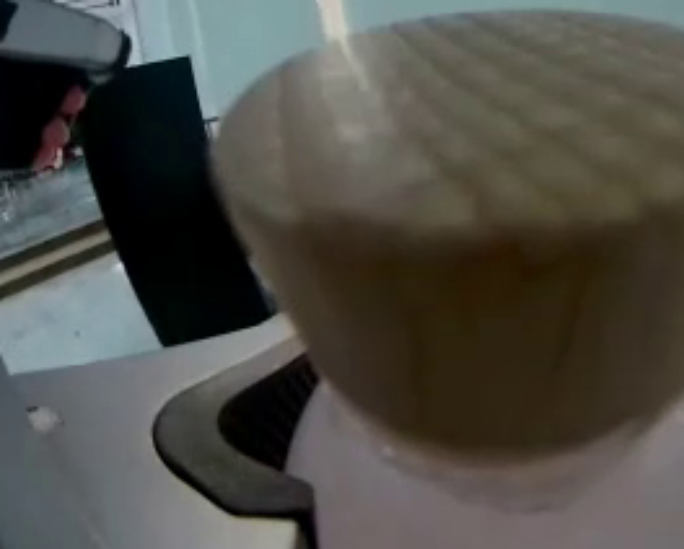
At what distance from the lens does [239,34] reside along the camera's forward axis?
189.4 cm

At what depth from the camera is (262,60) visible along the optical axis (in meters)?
1.74

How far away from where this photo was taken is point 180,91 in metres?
1.29

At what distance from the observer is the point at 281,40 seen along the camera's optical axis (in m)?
1.50

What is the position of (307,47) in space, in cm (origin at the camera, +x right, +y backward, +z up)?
(-18.3, -135.3, 79.9)

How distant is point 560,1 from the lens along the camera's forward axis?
18.34 inches

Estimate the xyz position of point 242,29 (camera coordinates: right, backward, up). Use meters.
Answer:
(-0.592, -1.837, 1.149)

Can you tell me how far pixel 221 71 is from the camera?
7.818 ft

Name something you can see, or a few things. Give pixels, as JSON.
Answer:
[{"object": "round wooden lid", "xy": [511, 226]}]

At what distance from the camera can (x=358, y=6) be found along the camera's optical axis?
1.00 meters

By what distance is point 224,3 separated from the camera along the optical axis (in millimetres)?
1956
